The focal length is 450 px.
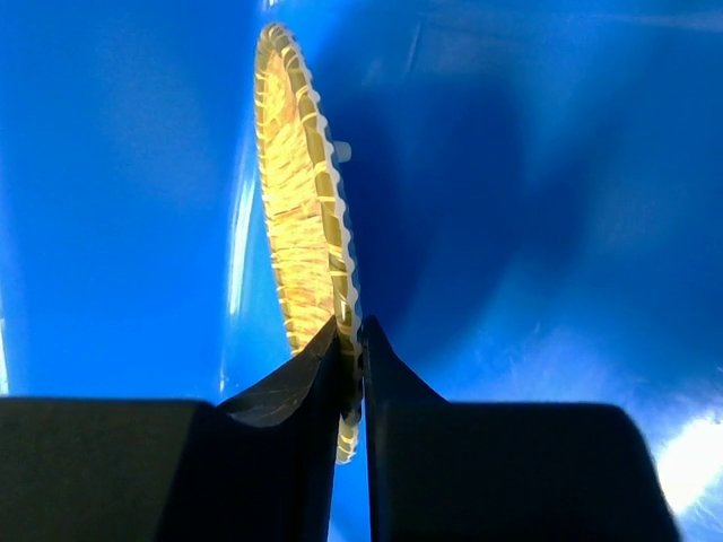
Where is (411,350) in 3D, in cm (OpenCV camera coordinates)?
(1.9, 3.9, 20.7)

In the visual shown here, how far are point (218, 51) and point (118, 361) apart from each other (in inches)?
8.37

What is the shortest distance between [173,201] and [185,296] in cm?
7.1

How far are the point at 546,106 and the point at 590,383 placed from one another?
93mm

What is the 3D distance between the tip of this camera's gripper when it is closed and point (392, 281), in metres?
0.064

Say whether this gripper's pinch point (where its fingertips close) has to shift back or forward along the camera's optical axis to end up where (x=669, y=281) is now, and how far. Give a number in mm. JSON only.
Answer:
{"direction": "back", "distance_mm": 23}

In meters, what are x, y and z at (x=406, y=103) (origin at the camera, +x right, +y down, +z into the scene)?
(0.015, -0.070, 0.189)

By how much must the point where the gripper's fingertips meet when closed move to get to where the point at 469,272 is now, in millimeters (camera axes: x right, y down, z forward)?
(45, -17, 29)

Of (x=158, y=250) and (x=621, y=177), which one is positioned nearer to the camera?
(x=621, y=177)

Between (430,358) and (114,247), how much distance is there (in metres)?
0.202

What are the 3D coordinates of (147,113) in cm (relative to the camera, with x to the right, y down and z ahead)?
(-12.5, -8.6, 24.5)

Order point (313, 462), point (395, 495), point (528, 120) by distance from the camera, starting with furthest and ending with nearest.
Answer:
point (528, 120), point (313, 462), point (395, 495)

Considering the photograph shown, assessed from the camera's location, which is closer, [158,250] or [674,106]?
[674,106]

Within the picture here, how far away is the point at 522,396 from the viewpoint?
0.168 m

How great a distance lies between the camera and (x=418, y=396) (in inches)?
3.19

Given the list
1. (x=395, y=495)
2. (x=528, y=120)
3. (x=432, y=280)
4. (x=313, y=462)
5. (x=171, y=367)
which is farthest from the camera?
(x=171, y=367)

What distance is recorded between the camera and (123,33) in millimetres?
222

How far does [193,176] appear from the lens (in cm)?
27.6

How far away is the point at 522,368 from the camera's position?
16.6cm

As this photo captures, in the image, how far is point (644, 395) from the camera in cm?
13.6

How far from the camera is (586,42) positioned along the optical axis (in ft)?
0.434

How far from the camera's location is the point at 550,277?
15.3 centimetres

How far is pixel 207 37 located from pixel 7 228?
14.8cm

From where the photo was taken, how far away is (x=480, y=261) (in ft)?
0.568

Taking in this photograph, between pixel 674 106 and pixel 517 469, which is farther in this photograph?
pixel 674 106

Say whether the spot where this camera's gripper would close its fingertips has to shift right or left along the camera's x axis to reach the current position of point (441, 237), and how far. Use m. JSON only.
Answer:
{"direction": "right", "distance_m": 0.035}

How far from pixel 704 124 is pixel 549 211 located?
48 mm
